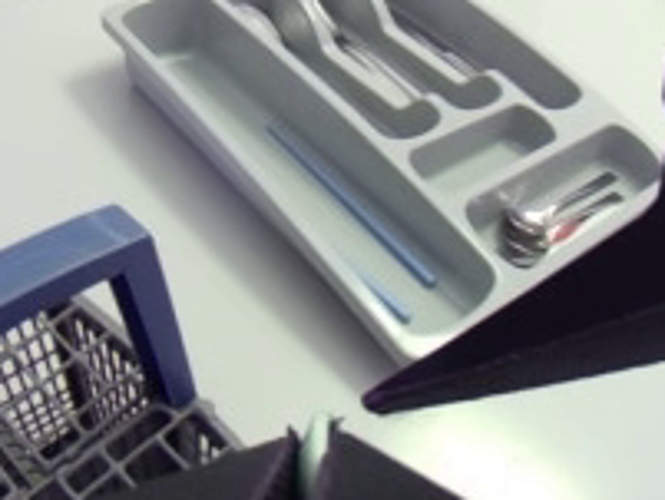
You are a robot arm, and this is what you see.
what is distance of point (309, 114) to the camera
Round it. Around 51 centimetres.
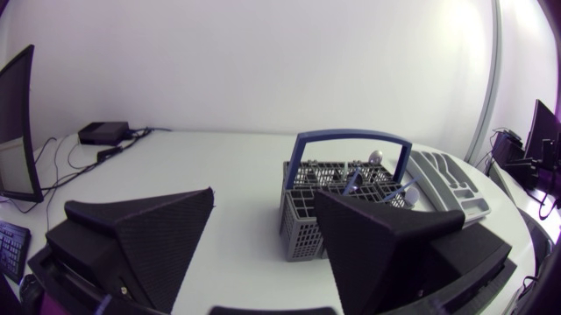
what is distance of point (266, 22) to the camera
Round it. Around 57 centimetres.
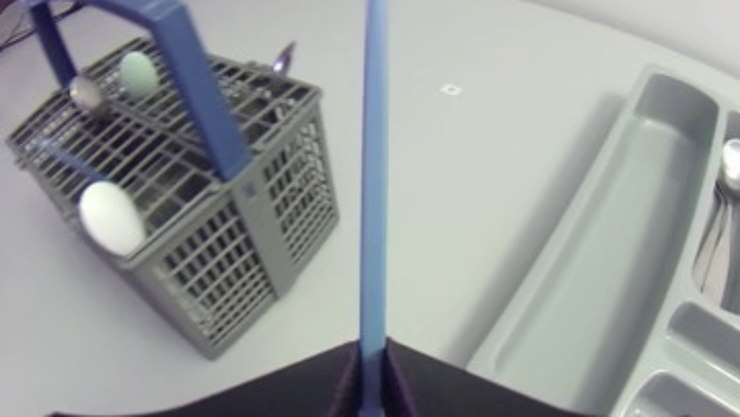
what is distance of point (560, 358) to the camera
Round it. Around 26 centimetres.
